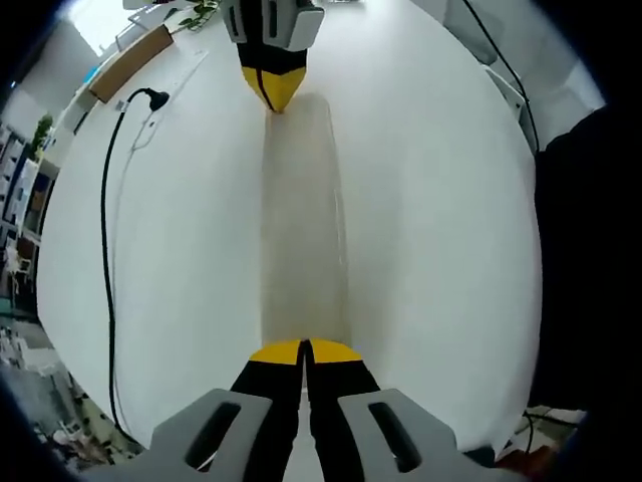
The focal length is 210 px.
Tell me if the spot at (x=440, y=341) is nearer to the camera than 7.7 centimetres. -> Nope
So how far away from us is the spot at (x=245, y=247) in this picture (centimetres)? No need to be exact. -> 16 centimetres
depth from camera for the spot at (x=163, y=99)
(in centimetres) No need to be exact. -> 21 centimetres
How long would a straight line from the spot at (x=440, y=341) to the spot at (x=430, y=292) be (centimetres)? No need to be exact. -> 4 centimetres
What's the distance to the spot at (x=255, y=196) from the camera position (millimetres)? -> 170 millimetres
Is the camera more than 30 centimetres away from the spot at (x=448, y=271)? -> Nope
